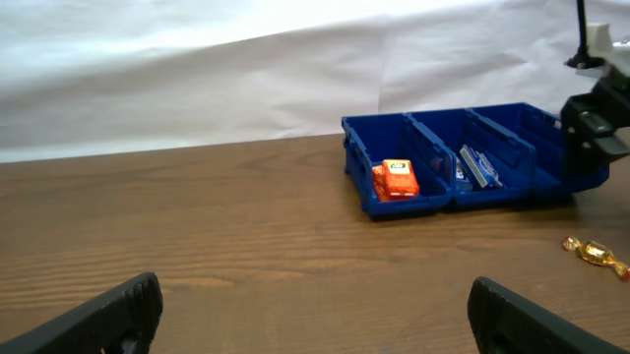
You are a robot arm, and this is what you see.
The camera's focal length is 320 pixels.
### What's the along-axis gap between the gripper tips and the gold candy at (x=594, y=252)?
0.201 metres

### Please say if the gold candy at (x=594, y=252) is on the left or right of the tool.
Right

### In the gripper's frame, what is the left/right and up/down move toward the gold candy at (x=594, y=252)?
0.277 metres to the right, 0.136 metres down

